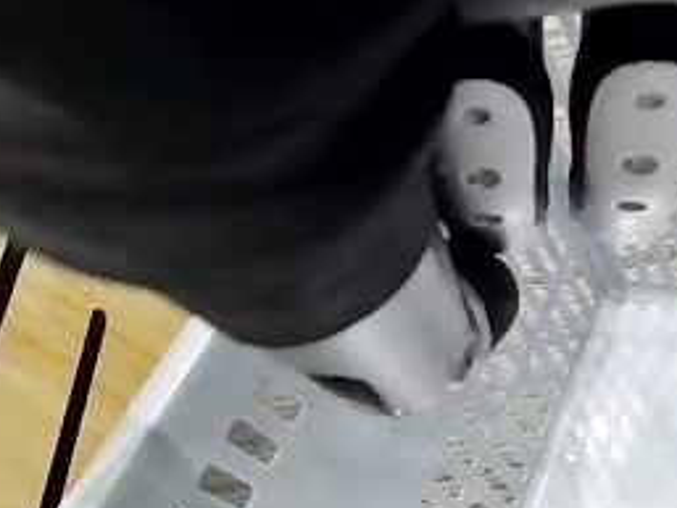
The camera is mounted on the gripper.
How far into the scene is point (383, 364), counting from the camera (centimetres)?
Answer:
9.2 centimetres.
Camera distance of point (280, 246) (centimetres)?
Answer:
6.9 centimetres.
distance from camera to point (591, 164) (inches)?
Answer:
3.8 inches.
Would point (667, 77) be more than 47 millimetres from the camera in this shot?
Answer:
Yes.
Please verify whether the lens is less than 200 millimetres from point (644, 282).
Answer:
No.
